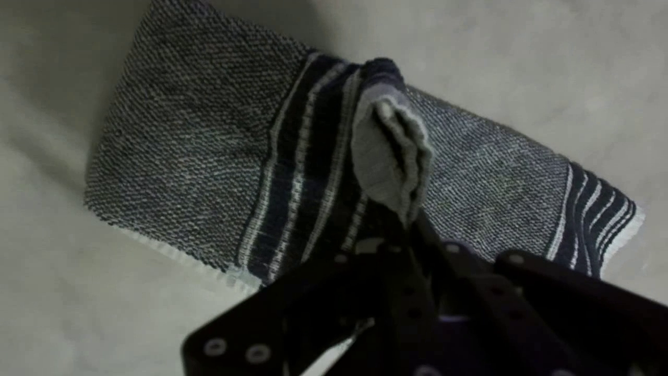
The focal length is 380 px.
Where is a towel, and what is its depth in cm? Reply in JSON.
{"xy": [265, 133], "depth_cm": 27.1}
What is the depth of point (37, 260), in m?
0.267
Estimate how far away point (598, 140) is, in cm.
36.6
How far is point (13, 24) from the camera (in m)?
0.230
